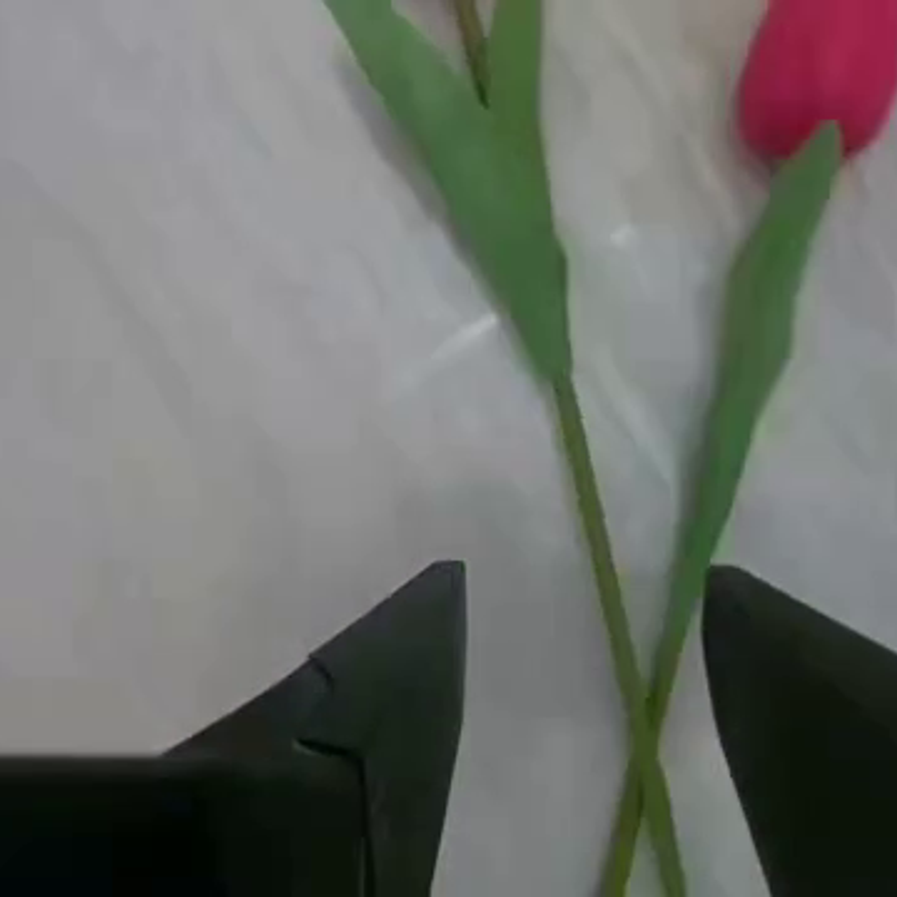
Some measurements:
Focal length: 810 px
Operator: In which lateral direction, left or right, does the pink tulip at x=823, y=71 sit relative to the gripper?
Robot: right
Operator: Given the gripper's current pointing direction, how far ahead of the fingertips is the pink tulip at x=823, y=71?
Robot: I'd say 3.3 inches.
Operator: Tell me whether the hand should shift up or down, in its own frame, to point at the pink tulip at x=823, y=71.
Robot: It's up in the gripper's frame.
